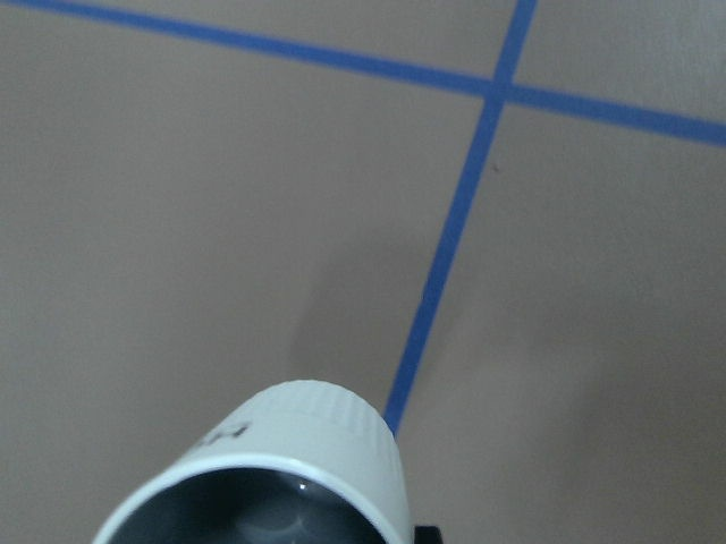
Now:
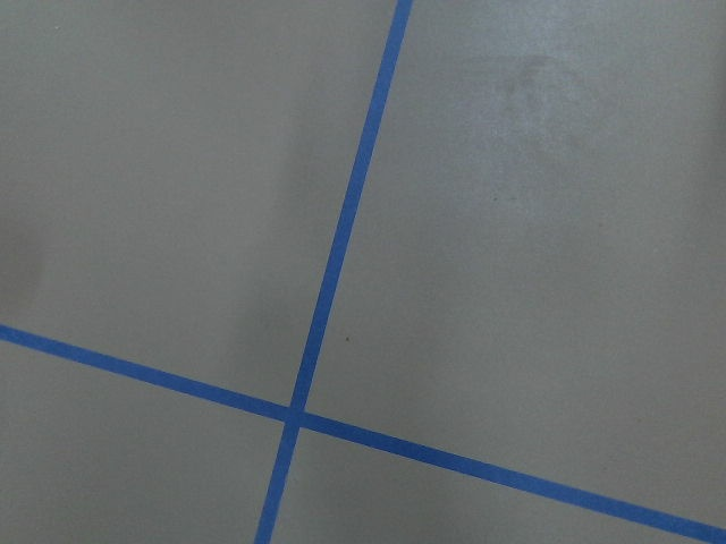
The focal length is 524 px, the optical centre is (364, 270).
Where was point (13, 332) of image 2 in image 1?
[179, 29]
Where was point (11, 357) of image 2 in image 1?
[176, 56]
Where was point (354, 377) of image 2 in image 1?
[584, 39]
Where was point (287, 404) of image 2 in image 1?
[491, 78]
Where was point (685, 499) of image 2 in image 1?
out of view
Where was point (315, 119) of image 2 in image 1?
out of view
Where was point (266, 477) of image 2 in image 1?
[458, 170]
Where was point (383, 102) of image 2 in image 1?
out of view
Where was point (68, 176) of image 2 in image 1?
out of view
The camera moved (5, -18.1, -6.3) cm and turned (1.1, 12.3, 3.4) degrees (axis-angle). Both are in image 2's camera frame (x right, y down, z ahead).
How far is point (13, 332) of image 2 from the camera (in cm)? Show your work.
Same point in image 1: (179, 29)
Lens distortion: small
With the camera's turn undone = (179, 29) rotated by (-1.1, -12.3, -3.4) degrees = (26, 31)
Disparity in y = 31 − 332 = -301 px
Pixels from centre = 31 − 270 = -239 px
Depth = (focal length × move down − pixels from centre × move ahead) / disparity = (524 × (-18.1) − (-239) × (-6.3)) / (-301) = (-9484.4 − 1505.7) / (-301) = -10990.1 / (-301) = 36.5 cm
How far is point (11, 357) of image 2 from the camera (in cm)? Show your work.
Same point in image 1: (176, 56)
Lens distortion: small
With the camera's turn undone = (176, 56) rotated by (-1.1, -12.3, -3.4) degrees = (24, 61)
Disparity in y = 61 − 357 = -296 px
Pixels from centre = 61 − 270 = -209 px
Depth = (focal length × move down − pixels from centre × move ahead) / disparity = (524 × (-18.1) − (-209) × (-6.3)) / (-296) = (-9484.4 − 1316.7) / (-296) = -10801.1 / (-296) = 36.5 cm
